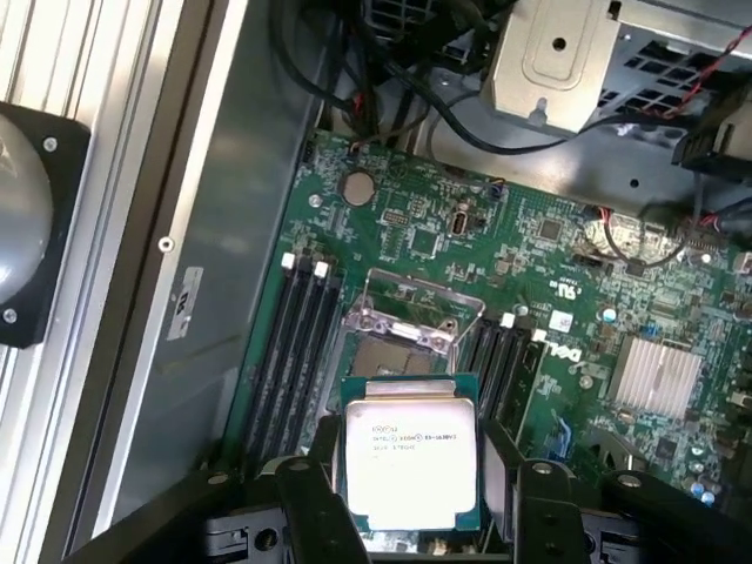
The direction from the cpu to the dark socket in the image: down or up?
up

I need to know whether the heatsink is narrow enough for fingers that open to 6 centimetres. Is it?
yes

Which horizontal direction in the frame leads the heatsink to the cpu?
left

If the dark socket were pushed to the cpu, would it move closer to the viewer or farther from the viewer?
closer

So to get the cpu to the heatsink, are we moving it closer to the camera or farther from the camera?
farther

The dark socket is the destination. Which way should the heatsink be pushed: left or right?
left

